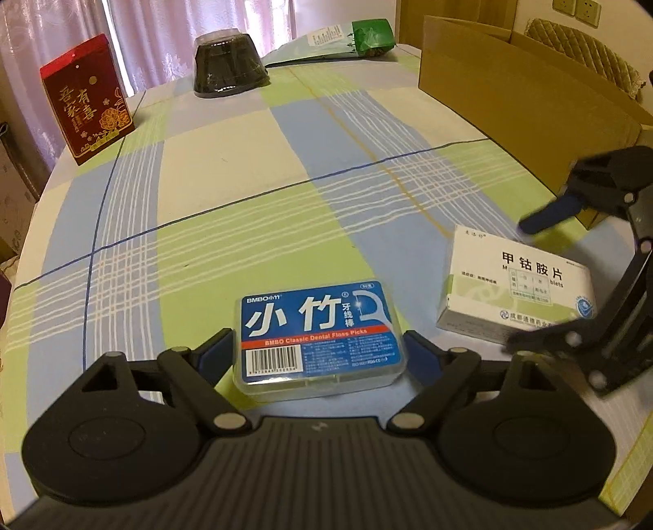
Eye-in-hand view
What's the z-distance of the blue floss-pick box at (318, 330) from the camera? No need to be exact.
Answer:
That's 5 in.
Give me the direct distance from the checked tablecloth at (253, 171) to the surface at (105, 234). No need to be exact.
Answer:
The distance is about 6 in.
Is the red gift box at (88, 106) or the white medicine box at (514, 285) the nearer one?
Answer:
Looks like the white medicine box.
How far into the scene is the large cardboard box at (510, 90), counting from the camera? No need to be exact.
Answer:
The large cardboard box at (510, 90) sits about 10 in away.
Tell me which of the upturned black bowl at (229, 65) and the green-topped packet at (347, 41) is more distant from the lens.
Answer:
I'd go with the green-topped packet.
At what distance from the camera does the surface at (168, 343) appear? No need to be exact.
Answer:
Its depth is about 7 in.
So how far is the large cardboard box at (510, 90) from the upturned black bowl at (229, 65)? No need to be exact.
Answer:
Somewhere around 15 in.
